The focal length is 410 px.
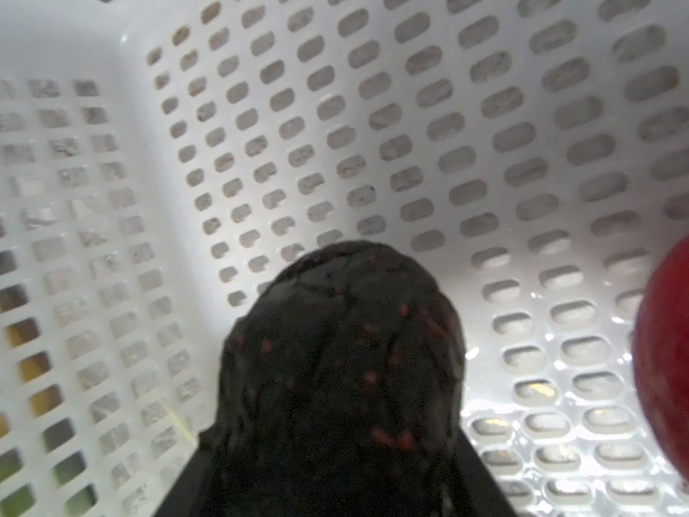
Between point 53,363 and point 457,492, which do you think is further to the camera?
point 53,363

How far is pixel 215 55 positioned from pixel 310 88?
1.58 inches

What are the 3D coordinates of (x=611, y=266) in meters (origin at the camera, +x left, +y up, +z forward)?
(-0.069, -0.001, 0.111)

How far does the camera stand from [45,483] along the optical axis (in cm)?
12.6

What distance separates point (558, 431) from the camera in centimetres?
12.8

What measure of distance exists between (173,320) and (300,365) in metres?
0.114

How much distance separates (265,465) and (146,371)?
0.346 ft

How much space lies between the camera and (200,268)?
16.6 cm

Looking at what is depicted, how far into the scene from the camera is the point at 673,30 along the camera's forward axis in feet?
0.303

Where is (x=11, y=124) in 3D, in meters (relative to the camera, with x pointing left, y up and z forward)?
(0.110, 0.042, 0.128)

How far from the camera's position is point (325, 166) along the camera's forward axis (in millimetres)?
135

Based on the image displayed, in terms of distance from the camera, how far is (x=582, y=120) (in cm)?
10.4

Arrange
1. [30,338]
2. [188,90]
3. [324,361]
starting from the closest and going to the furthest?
[324,361]
[30,338]
[188,90]

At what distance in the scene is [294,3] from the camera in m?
0.124

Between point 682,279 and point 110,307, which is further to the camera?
point 110,307

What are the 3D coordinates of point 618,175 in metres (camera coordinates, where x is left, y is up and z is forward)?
(-0.069, 0.020, 0.105)

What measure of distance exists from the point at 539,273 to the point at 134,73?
6.30 inches

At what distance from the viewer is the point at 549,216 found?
113 millimetres

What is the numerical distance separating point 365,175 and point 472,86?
4.0 cm

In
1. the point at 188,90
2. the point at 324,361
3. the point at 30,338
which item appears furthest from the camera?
the point at 188,90

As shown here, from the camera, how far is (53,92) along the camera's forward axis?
13.8cm

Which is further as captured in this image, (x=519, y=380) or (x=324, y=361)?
(x=519, y=380)
